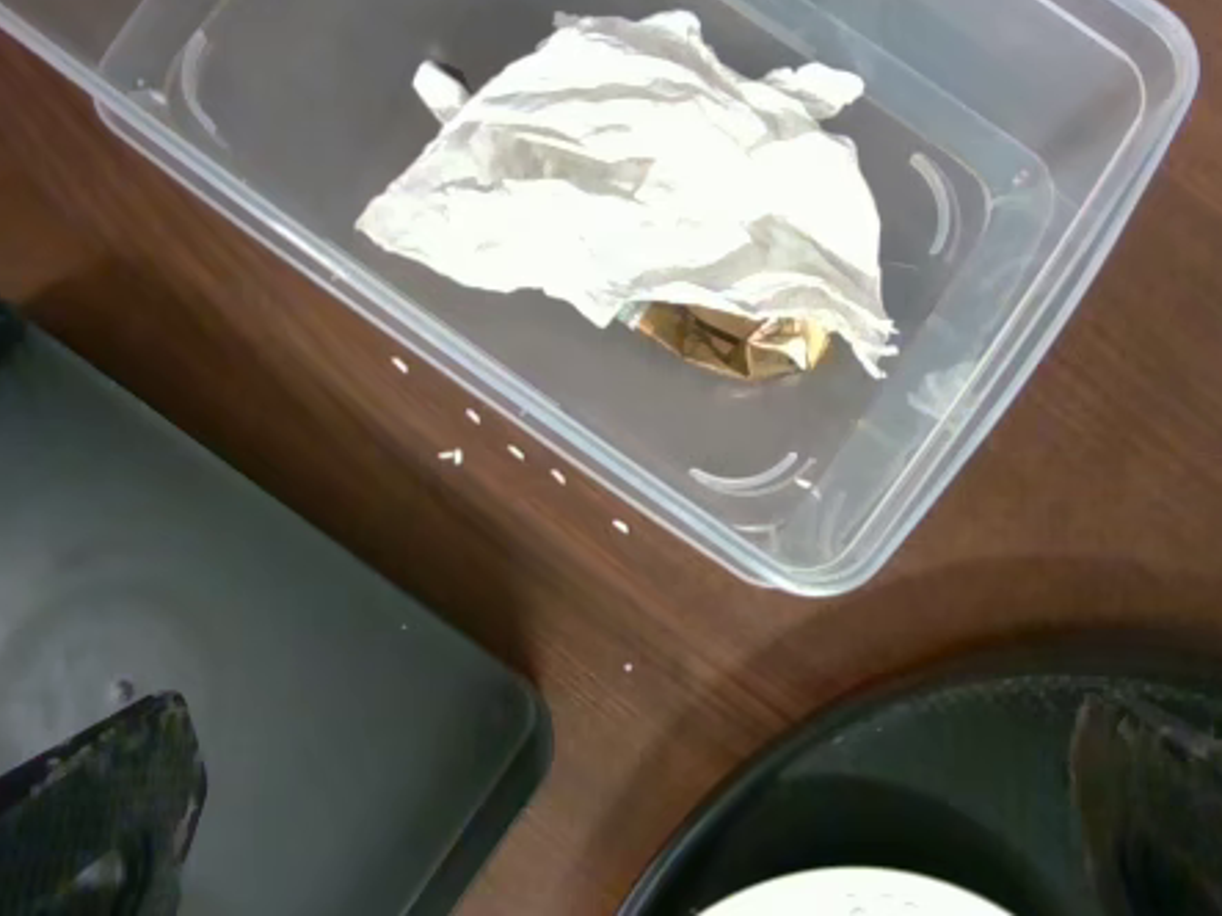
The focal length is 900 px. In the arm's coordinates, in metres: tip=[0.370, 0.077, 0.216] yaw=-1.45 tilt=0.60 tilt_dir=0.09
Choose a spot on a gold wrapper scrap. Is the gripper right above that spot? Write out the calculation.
Gold wrapper scrap: at (729, 337)
Going straight down, the gripper lands at: (629, 610)
Offset right in the image ≈ 0.032 m
Offset up in the image ≈ 0.092 m
Image right, in the arm's axes = (cos(yaw), sin(yaw)) = (cos(-1.45), sin(-1.45)) = (0.121, -0.993)
Image up, in the arm's axes = (-sin(yaw), cos(yaw)) = (0.993, 0.121)
Move = offset right × image right + offset up × image up = 0.032 × (0.121, -0.993) + 0.092 × (0.993, 0.121) = (0.095, -0.021) m
Target = tip + move = (0.370, 0.077) + (0.095, -0.021) = (0.465, 0.056) m
Length of the move = √(0.095² + (-0.021)²) = 0.097 m
Lined up (within 0.02 m)? 0.097 ≥ 0.02, so no
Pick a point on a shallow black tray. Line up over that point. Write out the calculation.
Shallow black tray: at (119, 611)
Going straight down, the gripper lands at: (629, 610)
Offset right in the image ≈ -0.182 m
Offset up in the image ≈ -0.002 m
Image right, in the arm's axes = (cos(yaw), sin(yaw)) = (cos(-1.45), sin(-1.45)) = (0.121, -0.993)
Image up, in the arm's axes = (-sin(yaw), cos(yaw)) = (0.993, 0.121)
Move = offset right × image right + offset up × image up = -0.182 × (0.121, -0.993) + (-0.002) × (0.993, 0.121) = (-0.024, 0.180) m
Target = tip + move = (0.370, 0.077) + (-0.024, 0.180) = (0.346, 0.257) m
Length of the move = √((-0.024)² + 0.180²) = 0.182 m
Lined up already (within 0.02 m)? 0.182 ≥ 0.02, so no
